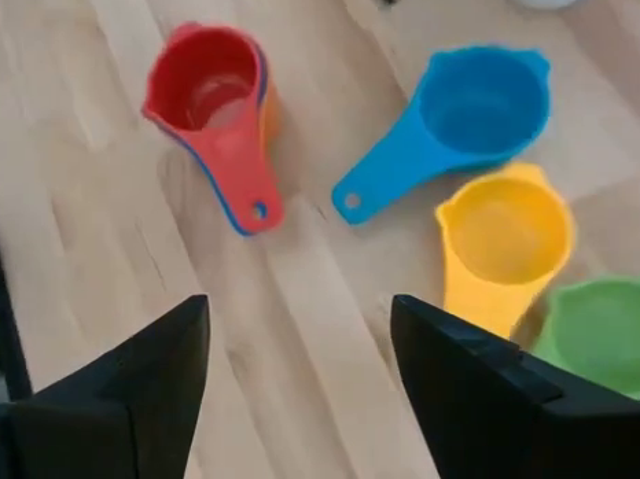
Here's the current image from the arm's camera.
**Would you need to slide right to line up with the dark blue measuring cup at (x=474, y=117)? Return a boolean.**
true

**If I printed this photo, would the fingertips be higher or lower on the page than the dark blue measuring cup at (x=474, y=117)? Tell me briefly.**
The fingertips are lower in the photo.

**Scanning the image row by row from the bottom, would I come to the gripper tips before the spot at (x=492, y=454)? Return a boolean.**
False.

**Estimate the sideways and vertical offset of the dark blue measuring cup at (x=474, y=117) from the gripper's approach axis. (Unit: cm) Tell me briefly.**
It's 12.4 cm right and 2.7 cm up.

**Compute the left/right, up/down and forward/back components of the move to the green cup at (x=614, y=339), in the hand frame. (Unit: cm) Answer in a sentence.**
In the tool frame, the green cup at (x=614, y=339) is offset from the fingertips by 17.1 cm right, 7.6 cm down and 10.0 cm forward.

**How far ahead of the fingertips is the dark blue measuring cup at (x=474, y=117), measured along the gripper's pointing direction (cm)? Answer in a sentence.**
The gripper's remaining advance to be level with the dark blue measuring cup at (x=474, y=117) is 19.7 cm.

